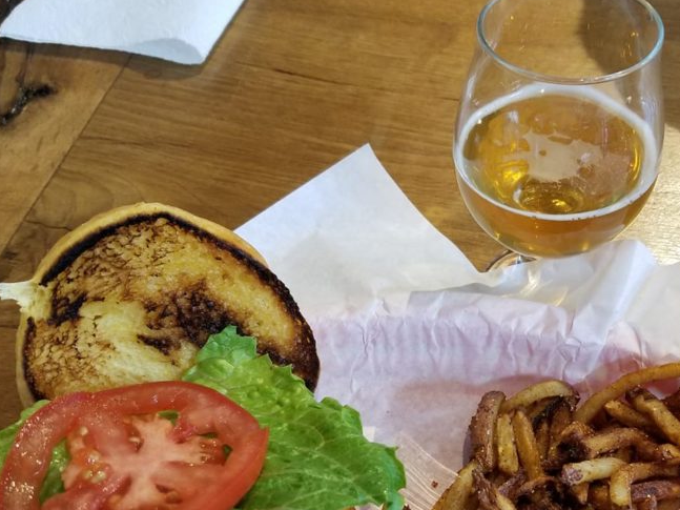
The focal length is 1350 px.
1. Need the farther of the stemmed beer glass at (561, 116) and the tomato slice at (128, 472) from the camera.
the stemmed beer glass
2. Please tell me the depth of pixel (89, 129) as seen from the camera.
65.8 cm
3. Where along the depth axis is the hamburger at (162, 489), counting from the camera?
44.1 cm
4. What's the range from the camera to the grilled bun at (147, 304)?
52.4 cm
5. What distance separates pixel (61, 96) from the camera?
67.4 cm
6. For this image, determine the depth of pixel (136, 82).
68.2 cm
